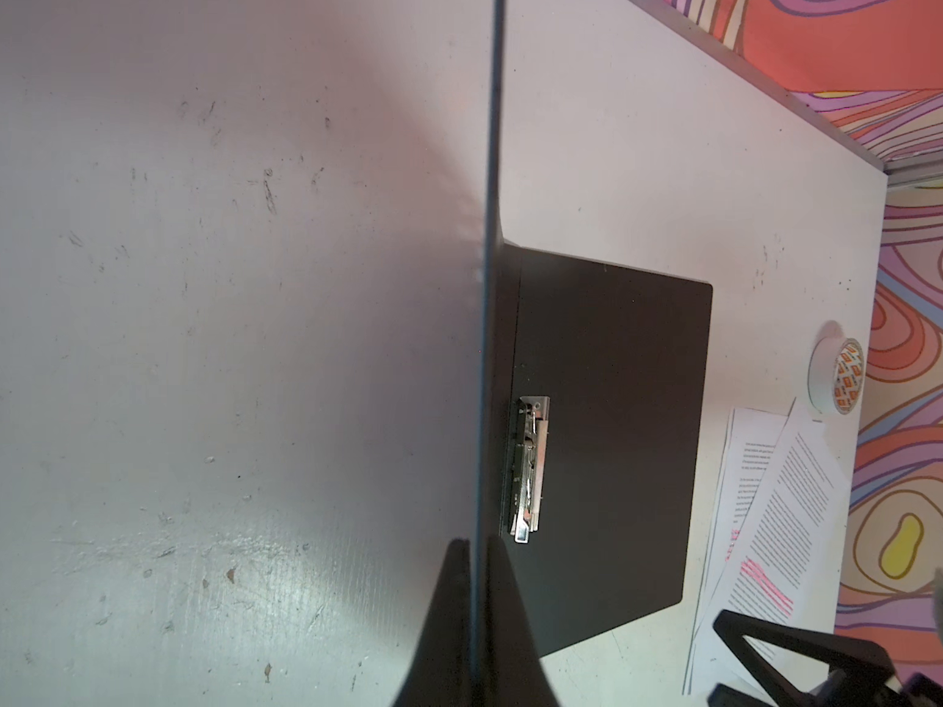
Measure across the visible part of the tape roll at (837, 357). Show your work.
True size ≈ 8.9 cm
Edges: (833, 412), (839, 337)
Size in pixels = √((839 - 833)² + (412 - 337)²) = 75 px
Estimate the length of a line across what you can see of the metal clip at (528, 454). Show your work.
True size ≈ 10.4 cm
Edges: (520, 542), (534, 396)
Size in pixels = √((534 - 520)² + (542 - 396)²) = 147 px
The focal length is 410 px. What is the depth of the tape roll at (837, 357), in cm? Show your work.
Distance from the camera = focal length · true size / size in pixels = 410 · 8.9 / 75 = 48.7 cm
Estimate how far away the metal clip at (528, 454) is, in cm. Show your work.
Distance from the camera = focal length · true size / size in pixels = 410 · 10.4 / 147 = 29.0 cm
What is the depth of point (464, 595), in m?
0.075
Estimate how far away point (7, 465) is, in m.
0.183
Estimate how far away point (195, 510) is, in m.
0.217
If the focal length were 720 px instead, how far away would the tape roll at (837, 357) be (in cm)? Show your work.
Distance from the camera = focal length · true size / size in pixels = 720 · 8.9 / 75 = 85.4 cm
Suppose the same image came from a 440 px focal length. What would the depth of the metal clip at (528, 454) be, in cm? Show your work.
Distance from the camera = focal length · true size / size in pixels = 440 · 10.4 / 147 = 31.1 cm
